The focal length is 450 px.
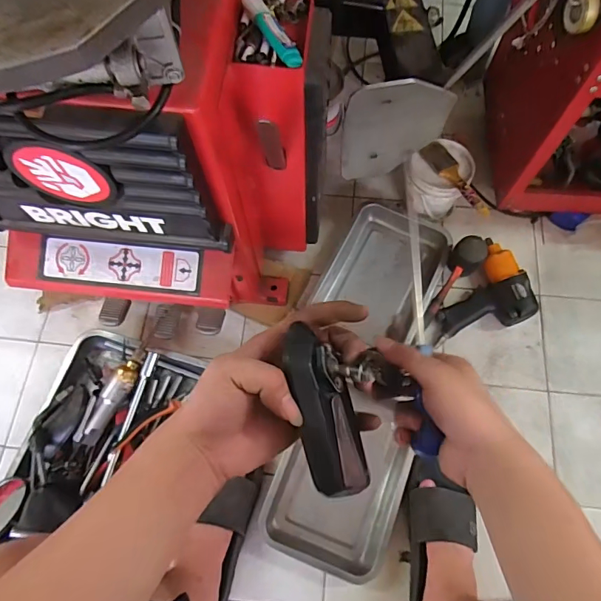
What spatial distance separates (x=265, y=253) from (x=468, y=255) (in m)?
0.416

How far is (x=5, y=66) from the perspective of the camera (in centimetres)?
22.3

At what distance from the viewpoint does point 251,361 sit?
0.932ft

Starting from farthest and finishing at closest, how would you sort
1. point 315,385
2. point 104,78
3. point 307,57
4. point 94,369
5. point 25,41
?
point 94,369 → point 307,57 → point 104,78 → point 315,385 → point 25,41

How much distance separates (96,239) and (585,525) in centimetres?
66.3

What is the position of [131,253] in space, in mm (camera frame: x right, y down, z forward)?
(-253, -71, 681)

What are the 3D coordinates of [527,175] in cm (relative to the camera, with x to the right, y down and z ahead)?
(42.5, -23.3, 82.4)

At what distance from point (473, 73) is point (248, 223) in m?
0.822

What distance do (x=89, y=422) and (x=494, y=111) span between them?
1.013 meters

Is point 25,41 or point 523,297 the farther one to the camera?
point 523,297

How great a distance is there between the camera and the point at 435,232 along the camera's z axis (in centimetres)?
94.2

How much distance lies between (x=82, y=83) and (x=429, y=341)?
0.724 m

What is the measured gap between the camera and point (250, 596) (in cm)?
74.4

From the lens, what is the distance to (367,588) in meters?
0.738

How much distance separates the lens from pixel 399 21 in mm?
728

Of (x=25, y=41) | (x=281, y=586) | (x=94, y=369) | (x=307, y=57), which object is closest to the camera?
(x=25, y=41)

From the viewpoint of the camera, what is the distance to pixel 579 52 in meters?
0.636

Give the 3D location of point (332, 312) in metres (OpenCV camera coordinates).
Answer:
(0.023, 0.009, 0.322)

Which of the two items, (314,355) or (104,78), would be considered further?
(104,78)

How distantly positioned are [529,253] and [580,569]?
821 mm

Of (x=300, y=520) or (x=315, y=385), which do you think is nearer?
(x=315, y=385)

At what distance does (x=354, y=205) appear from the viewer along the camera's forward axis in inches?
40.53

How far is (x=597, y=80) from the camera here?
24.32 inches
